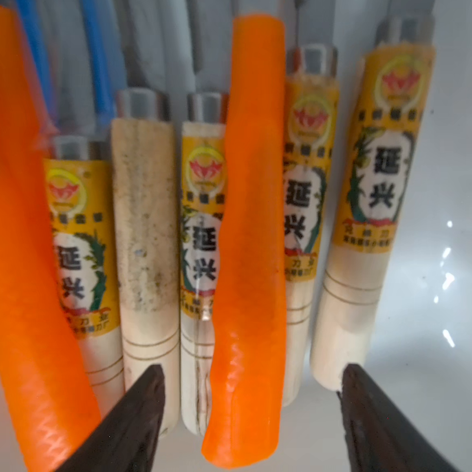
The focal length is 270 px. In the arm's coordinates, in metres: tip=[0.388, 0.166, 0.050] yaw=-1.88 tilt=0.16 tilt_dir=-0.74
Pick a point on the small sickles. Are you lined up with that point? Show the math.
Small sickles: pixel (146, 237)
Where the gripper would land: (247, 373)
Gap right in the image ≈ -0.035 m
Gap up in the image ≈ 0.043 m
Image right, in the arm's axes = (cos(yaw), sin(yaw)) = (cos(-1.88), sin(-1.88)) = (-0.304, -0.953)
Image up, in the arm's axes = (-sin(yaw), cos(yaw)) = (0.953, -0.304)
Move = gap right × image right + gap up × image up = -0.035 × (-0.304, -0.953) + 0.043 × (0.953, -0.304) = (0.052, 0.020) m
Goal = tip + move = (0.388, 0.166) + (0.052, 0.020) = (0.440, 0.186) m
Distance to move = √(0.052² + 0.020²) = 0.056 m
Lined up (within 0.02 m)? 0.056 ≥ 0.02, so no
